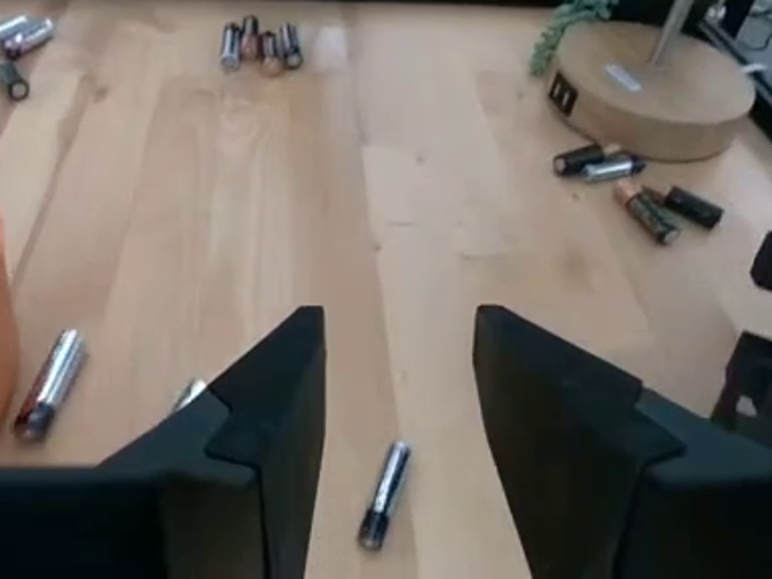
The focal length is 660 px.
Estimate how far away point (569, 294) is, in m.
0.351
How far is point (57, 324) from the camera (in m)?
0.317
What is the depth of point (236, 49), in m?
0.495
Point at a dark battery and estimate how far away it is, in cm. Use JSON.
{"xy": [690, 206], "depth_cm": 39.3}
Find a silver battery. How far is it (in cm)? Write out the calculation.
Position in the image: (61, 366)
Edges: (23, 439), (79, 334)
Size in pixels = √((79 − 23)² + (439 − 334)²) = 119 px
Physical size ≈ 5.2 cm
Depth = focal length × physical size ÷ size in pixels = 660 × 5.2 ÷ 119 = 28.8 cm
